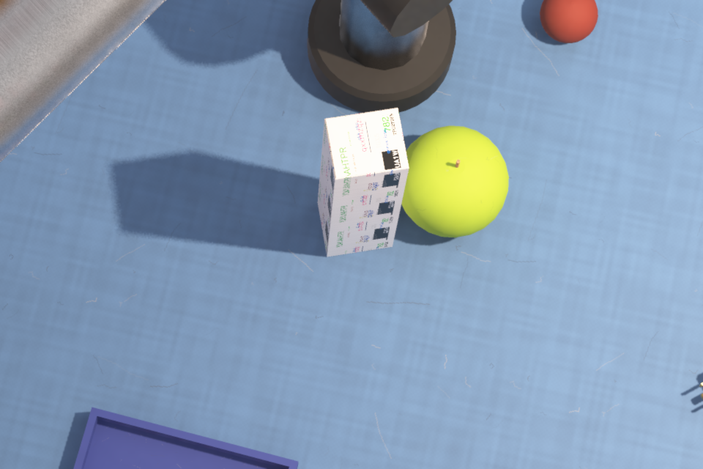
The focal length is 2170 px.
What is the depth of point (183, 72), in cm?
149.2
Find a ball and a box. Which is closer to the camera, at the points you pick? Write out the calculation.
Ball: at (568, 19), depth ≈ 147.4 cm
Box: at (361, 181), depth ≈ 130.4 cm
Depths: 130.4 < 147.4
Closer to the camera: box
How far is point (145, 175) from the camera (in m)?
1.471
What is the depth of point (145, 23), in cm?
150.1
